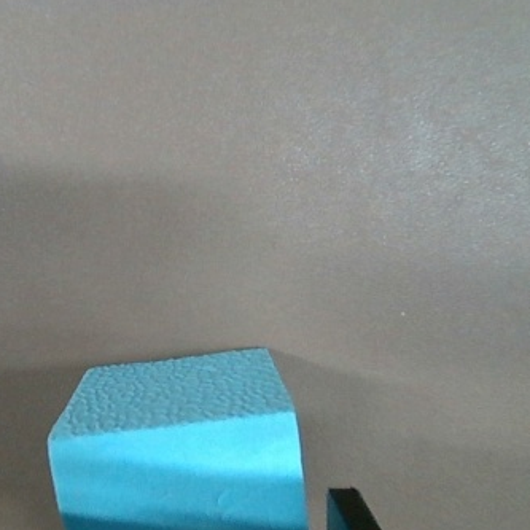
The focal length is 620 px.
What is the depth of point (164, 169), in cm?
18.9
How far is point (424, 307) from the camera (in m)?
0.194
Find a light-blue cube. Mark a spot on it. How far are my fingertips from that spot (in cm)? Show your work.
Where the fingertips would meet: at (147, 498), depth ≈ 16.4 cm
Light-blue cube: at (175, 454), depth ≈ 14.3 cm
Forward = object depth - fingertip depth = 14.3 - 16.4 = -2.1 cm
Right of the fingertips ≈ 0.8 cm
Down from the fingertips ≈ -1.8 cm
Total distance = √(forward² + right² + down²) = √((-2.1)² + 0.8² + (-1.8)²) = 2.9 cm
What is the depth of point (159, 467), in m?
0.143
